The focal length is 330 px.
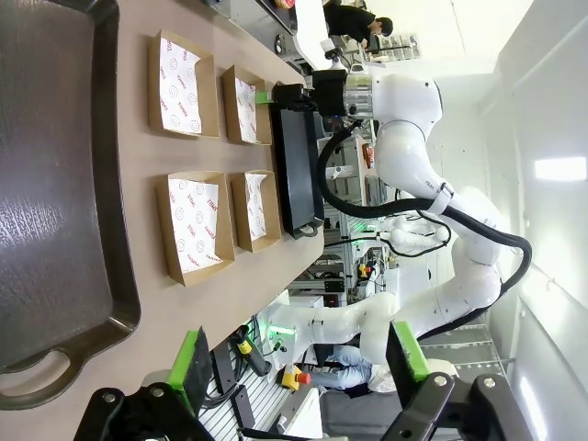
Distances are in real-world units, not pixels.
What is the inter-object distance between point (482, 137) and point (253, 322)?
418.6 cm

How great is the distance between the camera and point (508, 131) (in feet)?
11.341

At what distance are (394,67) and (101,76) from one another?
13.921 feet

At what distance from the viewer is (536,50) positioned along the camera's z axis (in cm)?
245.3

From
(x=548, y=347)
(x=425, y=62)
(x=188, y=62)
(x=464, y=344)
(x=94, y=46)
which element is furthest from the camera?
(x=464, y=344)

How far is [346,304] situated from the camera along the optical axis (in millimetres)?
2661

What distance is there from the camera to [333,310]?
39.17 inches

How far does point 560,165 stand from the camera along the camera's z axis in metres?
2.407

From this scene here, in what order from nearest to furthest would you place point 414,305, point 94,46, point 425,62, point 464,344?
point 94,46
point 414,305
point 425,62
point 464,344

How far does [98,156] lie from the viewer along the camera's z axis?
0.994 ft

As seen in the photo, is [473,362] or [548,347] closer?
[548,347]

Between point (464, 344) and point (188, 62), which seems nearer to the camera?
point (188, 62)

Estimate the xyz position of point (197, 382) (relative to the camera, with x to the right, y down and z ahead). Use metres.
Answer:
(-0.036, 0.059, 0.112)

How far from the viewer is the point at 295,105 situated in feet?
2.068

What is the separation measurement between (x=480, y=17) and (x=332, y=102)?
4140mm

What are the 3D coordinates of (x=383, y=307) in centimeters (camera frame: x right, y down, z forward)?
(25.6, 23.3, 90.2)

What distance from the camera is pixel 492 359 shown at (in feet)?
12.587

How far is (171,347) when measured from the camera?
1.311 feet

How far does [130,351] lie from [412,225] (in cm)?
250.3

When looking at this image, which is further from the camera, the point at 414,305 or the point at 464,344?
the point at 464,344

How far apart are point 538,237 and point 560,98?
1501 millimetres

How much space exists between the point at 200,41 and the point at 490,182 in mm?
4509

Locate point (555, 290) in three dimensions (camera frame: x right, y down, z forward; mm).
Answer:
(2622, 657, 2546)
